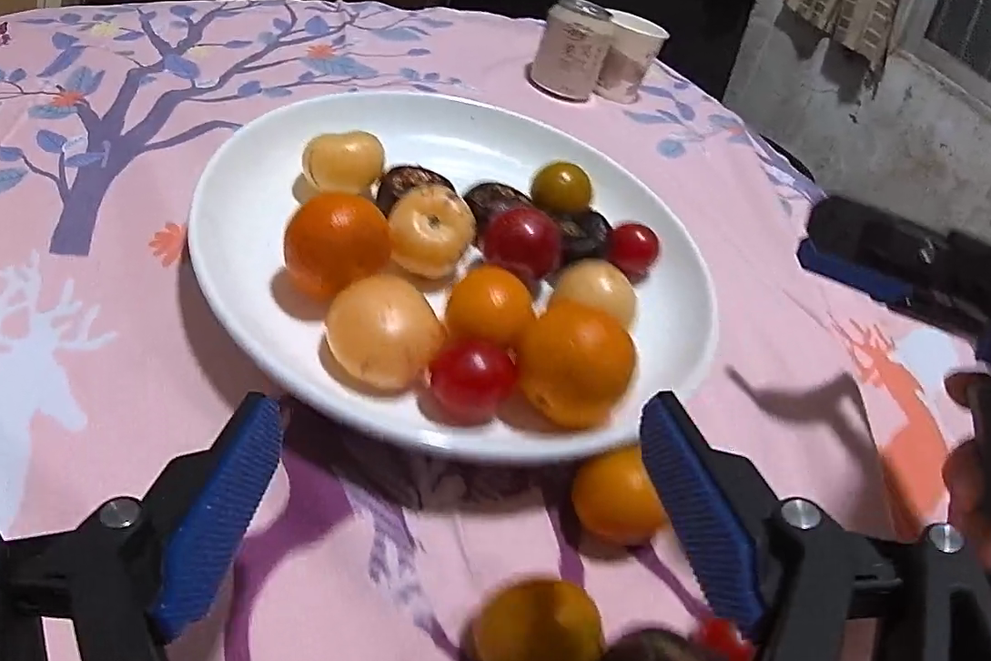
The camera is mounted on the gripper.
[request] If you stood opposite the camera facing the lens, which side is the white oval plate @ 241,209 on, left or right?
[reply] Right.
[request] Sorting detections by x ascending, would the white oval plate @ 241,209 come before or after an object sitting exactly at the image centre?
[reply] Before.
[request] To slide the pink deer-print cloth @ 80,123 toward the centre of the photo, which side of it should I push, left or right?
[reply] Left.
